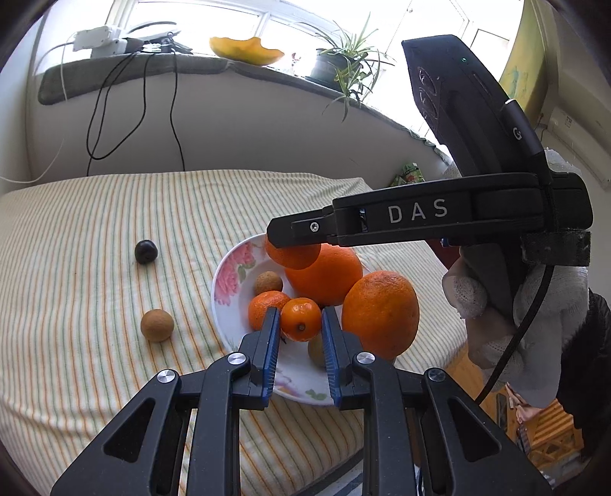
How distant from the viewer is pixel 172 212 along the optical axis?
263 millimetres

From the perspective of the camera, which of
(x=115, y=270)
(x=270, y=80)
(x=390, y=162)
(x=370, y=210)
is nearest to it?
(x=370, y=210)

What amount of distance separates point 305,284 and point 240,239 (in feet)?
0.38

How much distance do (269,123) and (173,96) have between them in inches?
9.18

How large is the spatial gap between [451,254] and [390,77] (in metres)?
1.25

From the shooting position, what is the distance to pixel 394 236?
0.07 metres

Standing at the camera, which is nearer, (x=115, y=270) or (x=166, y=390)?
(x=166, y=390)

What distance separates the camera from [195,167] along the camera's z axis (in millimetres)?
480

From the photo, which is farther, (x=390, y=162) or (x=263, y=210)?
(x=390, y=162)

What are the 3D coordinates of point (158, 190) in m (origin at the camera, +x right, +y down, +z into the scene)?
(-0.203, -0.088, 0.281)

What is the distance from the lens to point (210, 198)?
1.021 ft

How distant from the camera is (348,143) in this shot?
64.2 centimetres

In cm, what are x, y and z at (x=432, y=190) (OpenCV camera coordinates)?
(4.2, -2.0, 6.5)

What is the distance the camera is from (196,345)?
0.537 feet

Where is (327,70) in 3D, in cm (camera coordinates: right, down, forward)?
(7.0, -49.2, 49.1)

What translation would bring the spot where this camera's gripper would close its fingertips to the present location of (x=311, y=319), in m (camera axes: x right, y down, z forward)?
(0.005, -0.001, -0.016)

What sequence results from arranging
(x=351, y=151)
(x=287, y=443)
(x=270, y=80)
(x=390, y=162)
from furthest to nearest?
(x=390, y=162) → (x=351, y=151) → (x=270, y=80) → (x=287, y=443)

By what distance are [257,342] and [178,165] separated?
50.3 cm

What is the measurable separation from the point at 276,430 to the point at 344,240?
0.489 feet

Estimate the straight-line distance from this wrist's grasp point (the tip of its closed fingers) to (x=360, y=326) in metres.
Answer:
0.05

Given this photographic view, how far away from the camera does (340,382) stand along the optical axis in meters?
0.07

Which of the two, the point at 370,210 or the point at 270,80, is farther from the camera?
the point at 270,80

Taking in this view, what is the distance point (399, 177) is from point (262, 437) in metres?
0.94

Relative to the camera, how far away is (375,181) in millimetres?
828

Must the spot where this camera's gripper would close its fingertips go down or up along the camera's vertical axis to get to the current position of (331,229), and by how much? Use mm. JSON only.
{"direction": "up", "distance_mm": 46}

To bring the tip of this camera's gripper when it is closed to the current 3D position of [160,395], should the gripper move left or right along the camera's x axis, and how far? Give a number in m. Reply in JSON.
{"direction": "left", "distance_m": 0.043}

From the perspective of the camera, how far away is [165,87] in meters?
0.31
